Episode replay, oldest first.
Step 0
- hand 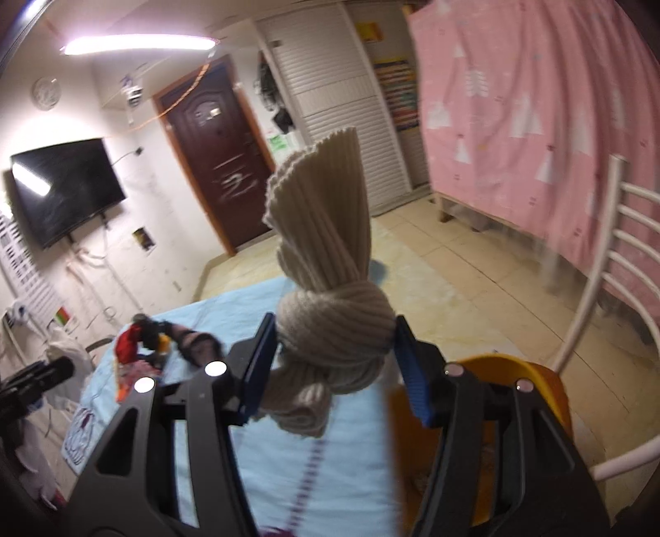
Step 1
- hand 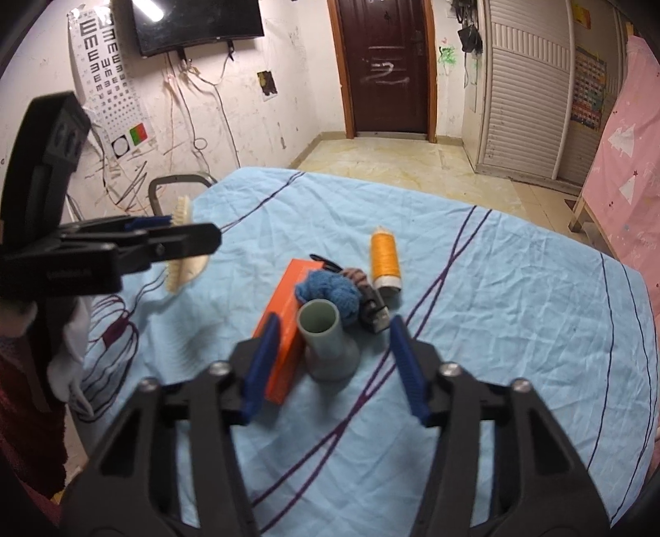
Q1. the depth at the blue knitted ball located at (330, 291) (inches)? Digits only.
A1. 5.2

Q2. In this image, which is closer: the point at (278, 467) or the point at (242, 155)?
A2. point at (278, 467)

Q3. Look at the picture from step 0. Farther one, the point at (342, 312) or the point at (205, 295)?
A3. point at (205, 295)

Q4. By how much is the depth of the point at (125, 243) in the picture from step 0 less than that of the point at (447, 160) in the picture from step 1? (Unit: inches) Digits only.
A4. 21.4

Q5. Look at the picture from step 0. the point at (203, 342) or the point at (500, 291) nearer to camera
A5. point at (203, 342)

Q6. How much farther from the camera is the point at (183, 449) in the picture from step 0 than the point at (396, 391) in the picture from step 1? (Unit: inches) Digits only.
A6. 1.6

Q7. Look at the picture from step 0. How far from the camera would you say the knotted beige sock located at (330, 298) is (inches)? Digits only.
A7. 3.9

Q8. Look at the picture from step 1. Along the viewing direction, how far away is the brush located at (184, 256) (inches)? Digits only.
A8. 4.6

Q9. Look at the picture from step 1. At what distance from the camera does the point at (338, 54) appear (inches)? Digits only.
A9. 69.3

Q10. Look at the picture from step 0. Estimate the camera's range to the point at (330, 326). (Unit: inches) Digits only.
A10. 3.7

